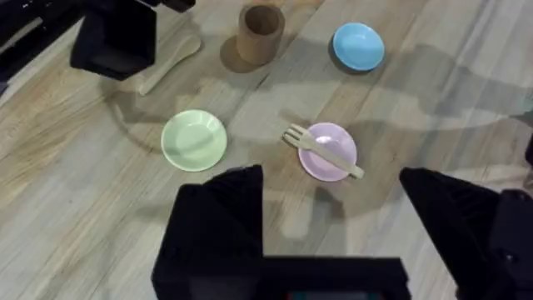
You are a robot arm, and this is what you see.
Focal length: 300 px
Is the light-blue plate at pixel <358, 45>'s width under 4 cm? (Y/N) N
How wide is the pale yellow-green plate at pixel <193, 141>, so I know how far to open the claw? about 7.9 cm
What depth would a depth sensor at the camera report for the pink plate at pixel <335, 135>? about 40.6 cm
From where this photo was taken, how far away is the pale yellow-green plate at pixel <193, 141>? about 37.9 cm
